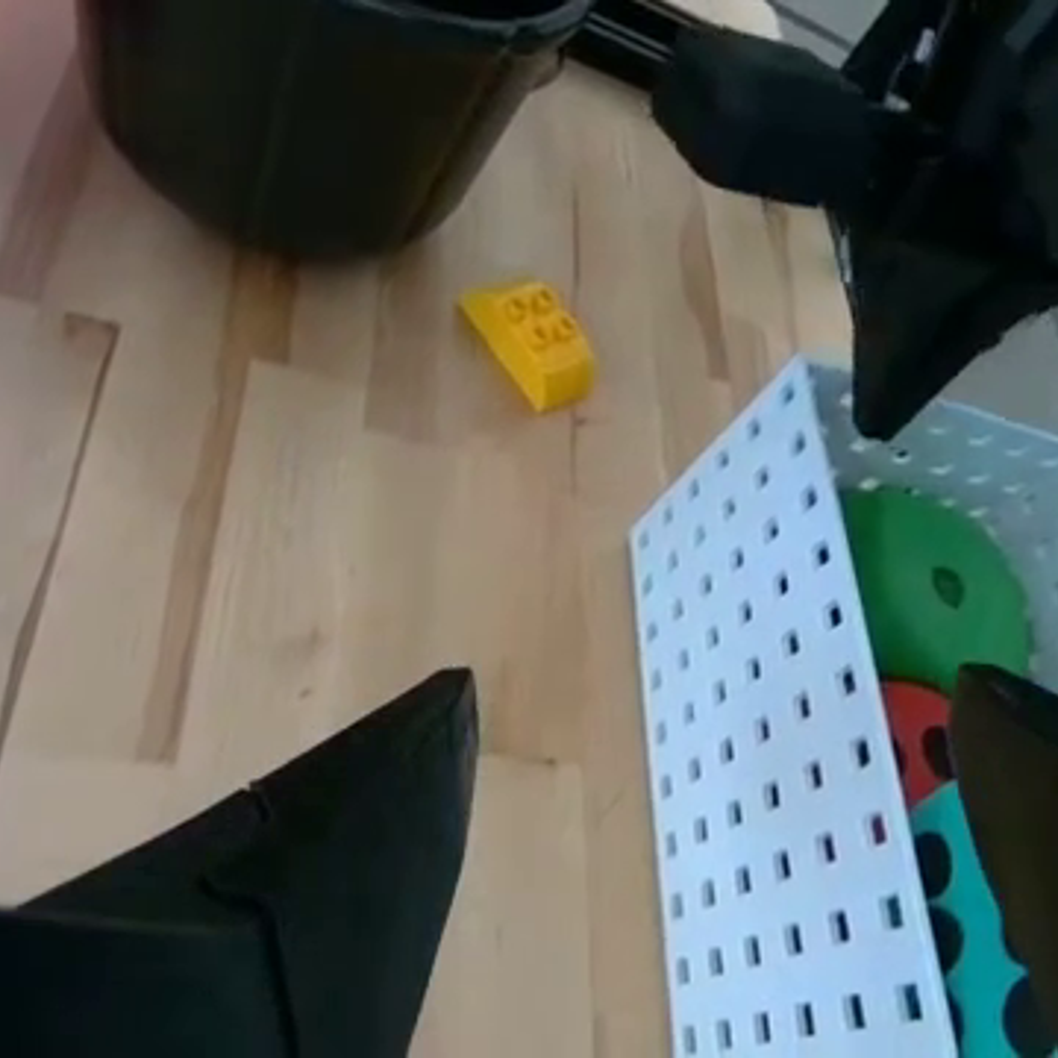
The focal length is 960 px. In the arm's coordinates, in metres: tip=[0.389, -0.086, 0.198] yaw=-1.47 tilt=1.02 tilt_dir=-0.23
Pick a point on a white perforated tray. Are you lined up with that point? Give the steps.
White perforated tray: pixel (794, 924)
Spot straight below the gripper: (322, 974)
Gap right in the picture ≈ 0.108 m
Gap up in the picture ≈ 0.010 m
Picture right, in the arm's axes = (cos(yaw), sin(yaw)) = (cos(-1.47), sin(-1.47)) = (0.101, -0.995)
Picture up, in the arm's axes = (-sin(yaw), cos(yaw)) = (0.995, 0.101)
Move = gap right × picture right + gap up × picture up = 0.108 × (0.101, -0.995) + 0.010 × (0.995, 0.101) = (0.021, -0.106) m
New position = tip + move = (0.389, -0.086) + (0.021, -0.106) = (0.410, -0.192) m
Length of the move = √(0.021² + (-0.106)²) = 0.108 m
Lined up (within 0.02 m)? 0.108 ≥ 0.02, so no
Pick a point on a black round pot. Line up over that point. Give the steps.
Black round pot: pixel (307, 116)
Spot straight below the gripper: (322, 974)
Gap right in the picture ≈ -0.068 m
Gap up in the picture ≈ 0.242 m
Picture right, in the arm's axes = (cos(yaw), sin(yaw)) = (cos(-1.47), sin(-1.47)) = (0.101, -0.995)
Picture up, in the arm's axes = (-sin(yaw), cos(yaw)) = (0.995, 0.101)
Move = gap right × picture right + gap up × picture up = -0.068 × (0.101, -0.995) + 0.242 × (0.995, 0.101) = (0.234, 0.092) m
New position = tip + move = (0.389, -0.086) + (0.234, 0.092) = (0.623, 0.006) m
Length of the move = √(0.234² + 0.092²) = 0.251 m
Lined up before the move (within 0.02 m)? 0.251 ≥ 0.02, so no
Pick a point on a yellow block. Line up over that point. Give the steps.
Yellow block: pixel (527, 327)
Spot straight below the gripper: (322, 974)
Gap right in the picture ≈ 0.036 m
Gap up in the picture ≈ 0.252 m
Picture right, in the arm's axes = (cos(yaw), sin(yaw)) = (cos(-1.47), sin(-1.47)) = (0.101, -0.995)
Picture up, in the arm's axes = (-sin(yaw), cos(yaw)) = (0.995, 0.101)
Move = gap right × picture right + gap up × picture up = 0.036 × (0.101, -0.995) + 0.252 × (0.995, 0.101) = (0.254, -0.010) m
New position = tip + move = (0.389, -0.086) + (0.254, -0.010) = (0.643, -0.096) m
Length of the move = √(0.254² + (-0.010)²) = 0.254 m
Lined up before the move (within 0.02 m)? 0.254 ≥ 0.02, so no
